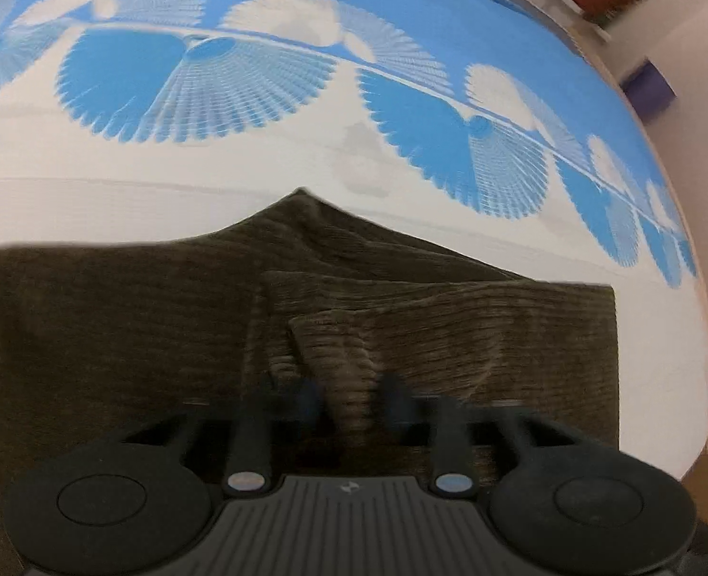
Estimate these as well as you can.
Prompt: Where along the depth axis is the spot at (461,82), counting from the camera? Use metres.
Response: 0.378 m

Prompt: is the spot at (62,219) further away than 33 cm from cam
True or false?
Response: false

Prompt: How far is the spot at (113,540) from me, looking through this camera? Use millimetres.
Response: 38 mm

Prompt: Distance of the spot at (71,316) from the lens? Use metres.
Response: 0.139 m

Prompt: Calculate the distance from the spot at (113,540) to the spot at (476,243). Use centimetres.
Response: 29.8 cm

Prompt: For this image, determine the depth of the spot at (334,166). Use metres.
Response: 0.253 m

